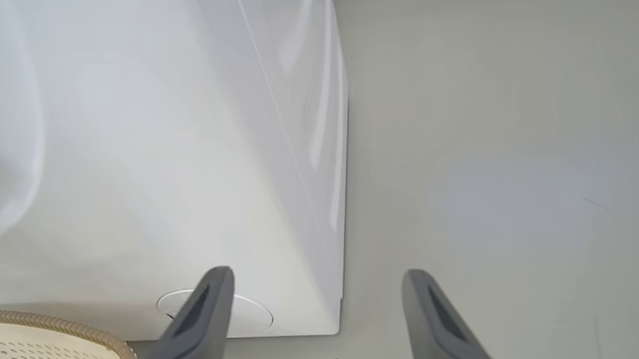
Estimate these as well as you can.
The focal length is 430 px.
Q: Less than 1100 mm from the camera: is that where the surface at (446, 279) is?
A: yep
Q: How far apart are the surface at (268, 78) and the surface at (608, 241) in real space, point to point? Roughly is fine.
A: 403 mm
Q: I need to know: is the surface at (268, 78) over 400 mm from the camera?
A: nope
